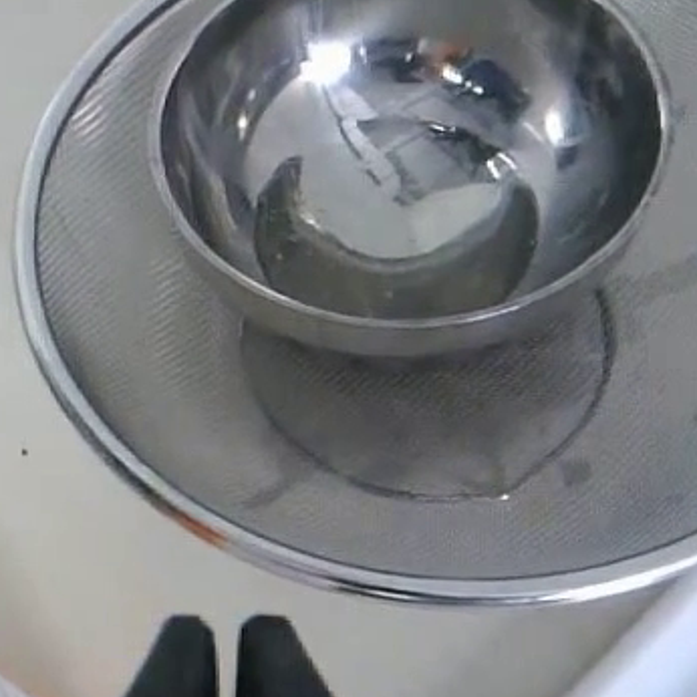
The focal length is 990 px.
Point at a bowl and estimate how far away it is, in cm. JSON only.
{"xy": [403, 172], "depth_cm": 29.3}
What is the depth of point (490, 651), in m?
0.262
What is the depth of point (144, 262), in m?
0.280
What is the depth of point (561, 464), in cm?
27.5
